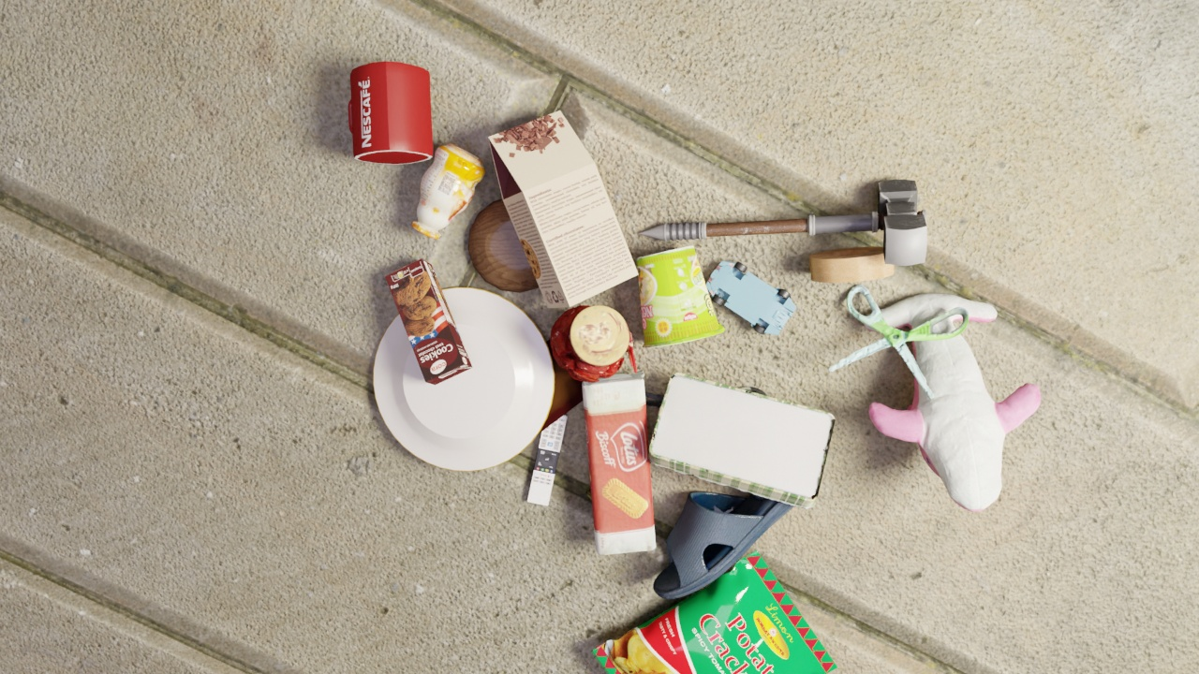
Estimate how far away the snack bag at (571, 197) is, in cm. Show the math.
Endpoints: (526, 123), (594, 296)
Actual size ≈ 21.4 cm
Size in the image = sqrt((594 - 526)^2 + (296 - 123)^2) = 186 px
Focal length ≈ 860 px
Distance from the camera = focal length * actual size / size in the image = 860 * 21.4 / 186 = 98.9 cm
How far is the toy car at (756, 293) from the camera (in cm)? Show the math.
Endpoints: (712, 271), (787, 321)
Actual size ≈ 11.0 cm
Size in the image = sqrt((787 - 712)^2 + (321 - 271)^2) = 90 px
Distance from the camera = focal length * actual size / size in the image = 860 * 11.0 / 90 = 105.1 cm
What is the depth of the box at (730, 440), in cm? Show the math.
Endpoints: (657, 417), (826, 461)
Actual size ≈ 20.9 cm
Size in the image = sqrt((826 - 657)^2 + (461 - 417)^2) = 175 px
Distance from the camera = focal length * actual size / size in the image = 860 * 20.9 / 175 = 102.7 cm
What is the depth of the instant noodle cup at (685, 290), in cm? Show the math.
Endpoints: (663, 250), (684, 342)
Actual size ≈ 11.2 cm
Size in the image = sqrt((684 - 663)^2 + (342 - 250)^2) = 94 px
Distance from the camera = focal length * actual size / size in the image = 860 * 11.2 / 94 = 102.5 cm
